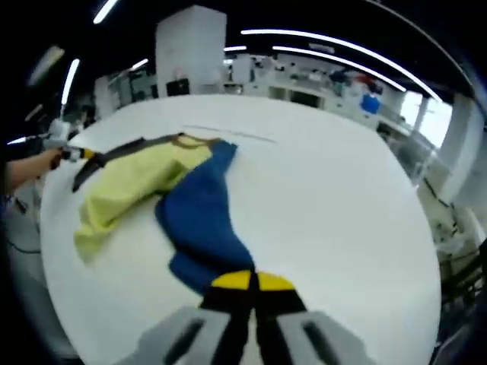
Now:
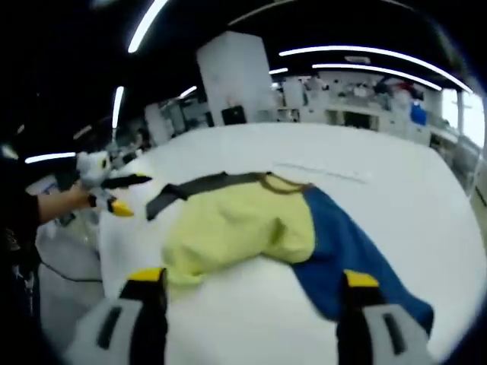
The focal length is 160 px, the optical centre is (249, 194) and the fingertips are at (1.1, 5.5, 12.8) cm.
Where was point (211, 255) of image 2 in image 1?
[114, 200]
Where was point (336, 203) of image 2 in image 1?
[239, 155]
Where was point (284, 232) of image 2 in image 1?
[178, 173]
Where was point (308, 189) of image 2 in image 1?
[214, 143]
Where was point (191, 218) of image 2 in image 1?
[104, 179]
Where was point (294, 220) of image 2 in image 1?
[189, 164]
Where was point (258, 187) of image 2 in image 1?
[169, 145]
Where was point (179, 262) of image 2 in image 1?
[91, 216]
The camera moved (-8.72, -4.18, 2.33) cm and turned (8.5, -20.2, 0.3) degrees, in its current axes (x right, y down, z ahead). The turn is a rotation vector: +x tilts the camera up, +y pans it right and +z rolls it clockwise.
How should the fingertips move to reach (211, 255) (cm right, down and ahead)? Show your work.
Match in image 1: (114, 200)
Lens distortion: too large to triangulate
Depth by eye ≈ 20.8 cm
Right of the camera ≈ -5.3 cm
Down from the camera ≈ 8.4 cm
Offset = (right, down, depth) − fingertips = (-5.3, 8.4, 20.8) − (1.1, 5.5, 12.8) = (-6.4, 2.9, 8.0) cm
Would the fingertips close on that exact spot? no
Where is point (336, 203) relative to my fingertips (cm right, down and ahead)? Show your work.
Match in image 1: (239, 155)
Lens distortion: too large to triangulate
Depth by eye ≈ 28.2 cm
Right of the camera ≈ 17.2 cm
Down from the camera ≈ 1.7 cm
Offset = (right, down, depth) − fingertips = (17.2, 1.7, 28.2) − (1.1, 5.5, 12.8) = (16.1, -3.8, 15.4) cm
Would the fingertips close on that exact spot? no
